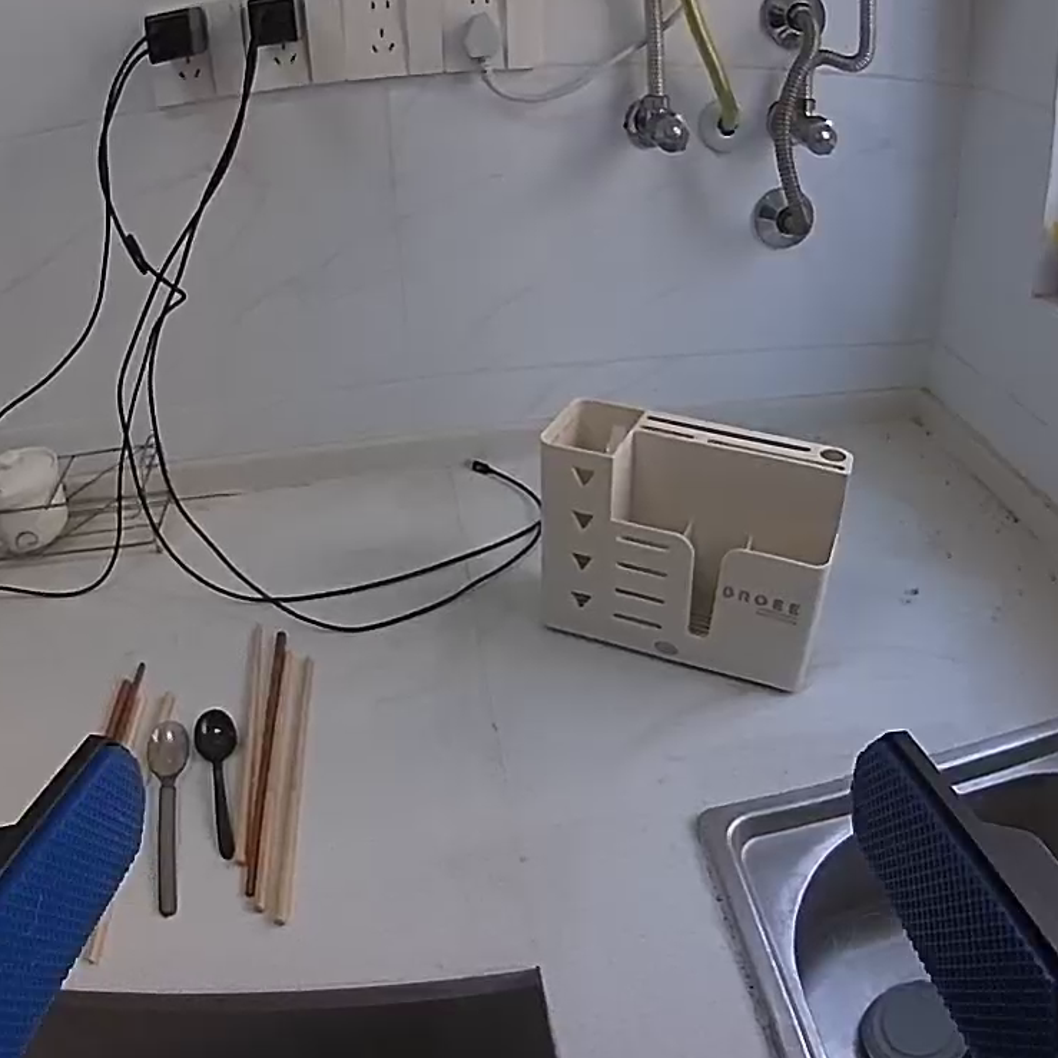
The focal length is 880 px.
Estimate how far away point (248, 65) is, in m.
0.66
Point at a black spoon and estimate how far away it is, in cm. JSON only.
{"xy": [216, 749], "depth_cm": 58.8}
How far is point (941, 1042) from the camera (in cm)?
48.8
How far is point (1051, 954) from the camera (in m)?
0.06
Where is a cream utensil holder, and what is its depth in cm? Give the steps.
Pixel: (703, 549)
Edge pixels: (543, 515), (831, 573)
Apparent span = √((831 − 543)² + (573 − 515)²) = 294 px
Real span ≈ 20.8 cm
Depth = focal length × real span ÷ apparent span = 880 × 20.8 ÷ 294 = 62.3 cm
